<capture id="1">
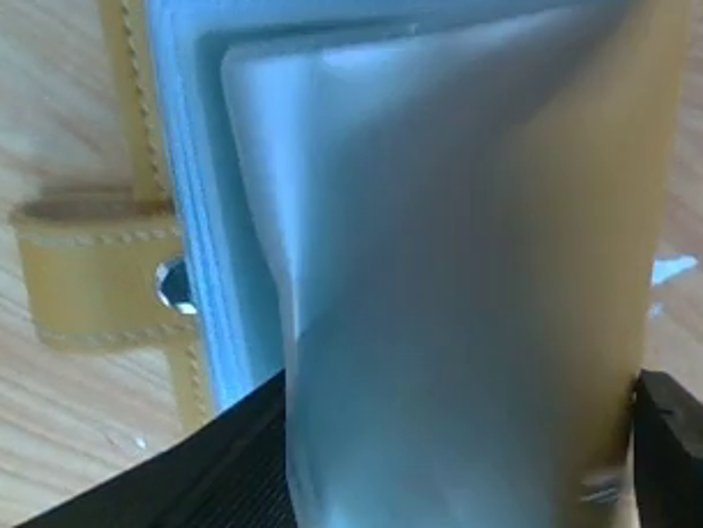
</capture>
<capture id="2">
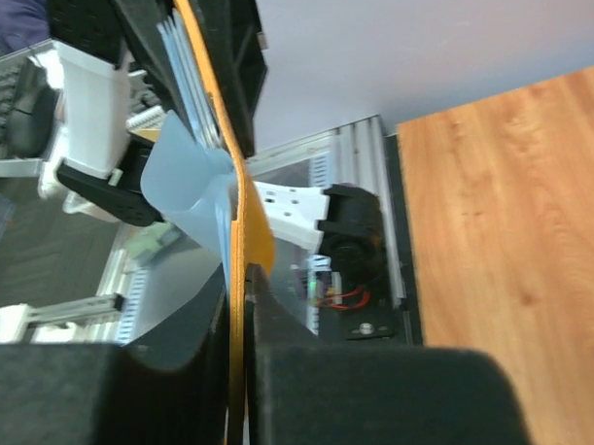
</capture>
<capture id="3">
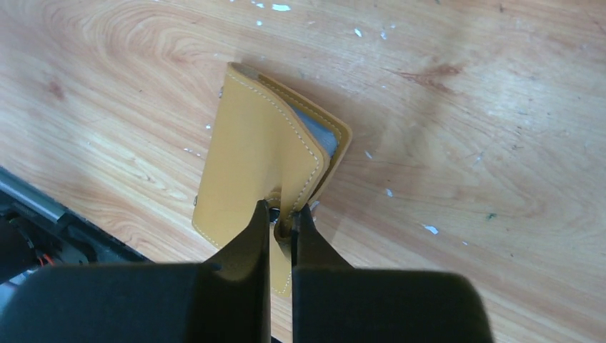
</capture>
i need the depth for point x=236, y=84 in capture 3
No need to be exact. 14 centimetres.
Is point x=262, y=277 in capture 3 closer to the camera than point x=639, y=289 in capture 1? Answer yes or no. Yes.
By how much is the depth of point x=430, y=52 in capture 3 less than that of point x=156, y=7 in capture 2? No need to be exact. 5 centimetres.
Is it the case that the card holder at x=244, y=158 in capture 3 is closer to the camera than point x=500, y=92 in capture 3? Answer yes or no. No.
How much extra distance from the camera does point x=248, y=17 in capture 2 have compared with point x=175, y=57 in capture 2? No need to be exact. 4 centimetres.
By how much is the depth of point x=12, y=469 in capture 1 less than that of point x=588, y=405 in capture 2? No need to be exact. 23 centimetres.
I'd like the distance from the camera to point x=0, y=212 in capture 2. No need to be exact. 312 centimetres.
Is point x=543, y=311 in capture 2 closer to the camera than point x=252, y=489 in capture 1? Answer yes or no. No.
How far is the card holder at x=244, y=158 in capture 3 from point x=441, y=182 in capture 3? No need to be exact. 9 centimetres.
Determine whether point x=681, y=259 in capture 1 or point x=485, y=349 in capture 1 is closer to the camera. Point x=485, y=349 in capture 1.
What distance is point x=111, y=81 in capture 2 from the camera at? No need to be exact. 33 centimetres.
